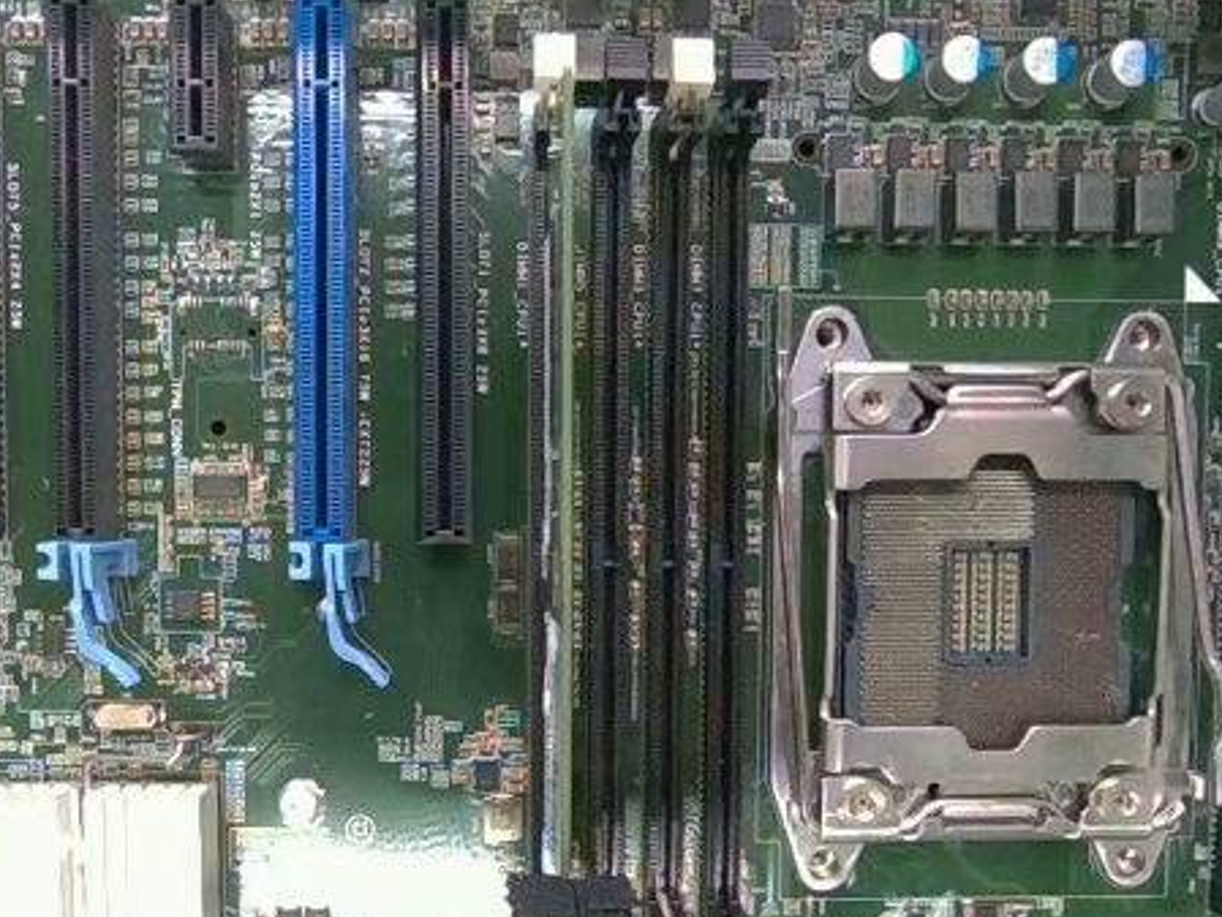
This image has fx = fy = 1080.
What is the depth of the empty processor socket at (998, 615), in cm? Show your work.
Actual size ≈ 8.3 cm
Opposite edges: (998, 365), (998, 839)
Size in pixels = 839 − 365 = 474 px
Depth = focal length × actual size ÷ size in pixels = 1080 × 8.3 ÷ 474 = 18.9 cm
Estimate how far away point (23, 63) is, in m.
0.183
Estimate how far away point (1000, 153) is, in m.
0.187
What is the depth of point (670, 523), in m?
0.187
